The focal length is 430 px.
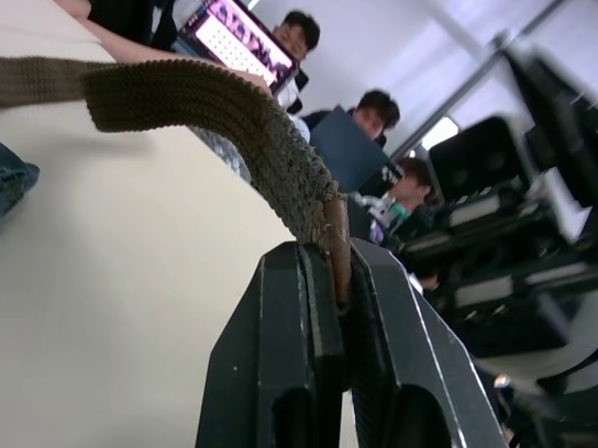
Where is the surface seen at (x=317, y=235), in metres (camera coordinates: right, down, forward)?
(0.003, 0.002, 0.083)

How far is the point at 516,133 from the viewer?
165 millimetres

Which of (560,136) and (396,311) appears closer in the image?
(396,311)

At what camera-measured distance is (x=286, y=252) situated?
76 millimetres

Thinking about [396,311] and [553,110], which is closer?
[396,311]

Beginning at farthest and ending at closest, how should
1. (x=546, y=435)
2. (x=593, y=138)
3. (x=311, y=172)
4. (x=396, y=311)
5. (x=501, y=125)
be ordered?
(x=546, y=435)
(x=501, y=125)
(x=593, y=138)
(x=311, y=172)
(x=396, y=311)

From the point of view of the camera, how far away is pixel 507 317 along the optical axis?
14.5cm

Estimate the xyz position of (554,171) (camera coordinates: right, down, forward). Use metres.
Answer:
(0.090, -0.018, 0.152)

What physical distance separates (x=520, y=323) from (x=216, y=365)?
0.121 m

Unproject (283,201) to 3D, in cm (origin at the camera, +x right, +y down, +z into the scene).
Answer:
(-0.4, -0.5, 10.3)

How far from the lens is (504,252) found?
15.3 centimetres

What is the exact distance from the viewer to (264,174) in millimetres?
110

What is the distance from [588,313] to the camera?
0.490 feet

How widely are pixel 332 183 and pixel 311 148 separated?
0.045 ft

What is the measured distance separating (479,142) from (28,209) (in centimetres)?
20.1

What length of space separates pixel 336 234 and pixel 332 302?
1.5 centimetres

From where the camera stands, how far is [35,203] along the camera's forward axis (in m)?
0.208

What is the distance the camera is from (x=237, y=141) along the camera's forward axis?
12.0cm

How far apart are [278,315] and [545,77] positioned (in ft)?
0.410

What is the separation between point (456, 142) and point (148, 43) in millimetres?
886

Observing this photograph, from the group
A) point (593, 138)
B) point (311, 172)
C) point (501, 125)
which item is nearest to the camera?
point (311, 172)

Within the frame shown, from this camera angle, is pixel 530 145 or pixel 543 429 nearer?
pixel 530 145

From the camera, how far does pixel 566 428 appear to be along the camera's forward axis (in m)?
0.221
